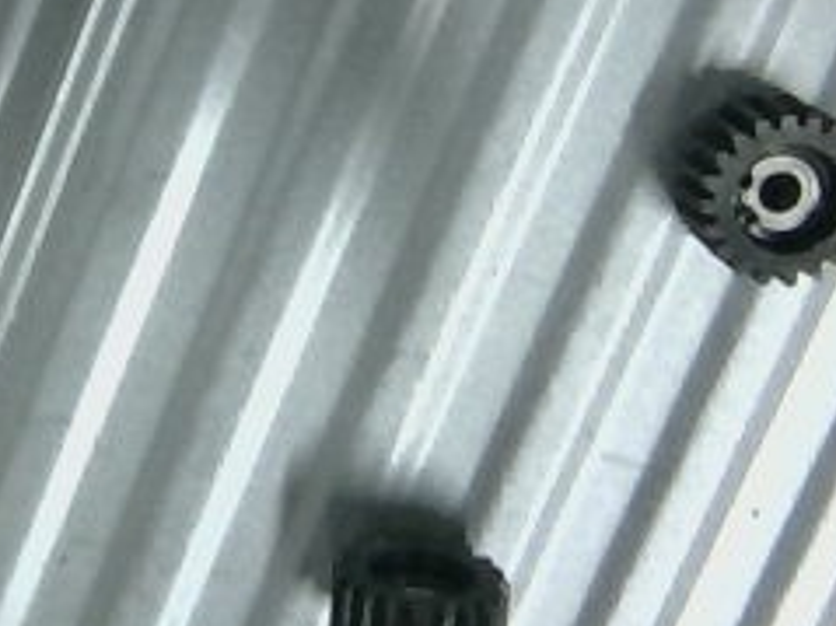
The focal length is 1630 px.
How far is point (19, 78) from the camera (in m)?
0.20
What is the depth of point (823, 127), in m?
0.19
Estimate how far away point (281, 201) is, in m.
0.20
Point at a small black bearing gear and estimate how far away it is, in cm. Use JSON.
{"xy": [771, 183], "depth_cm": 19.6}
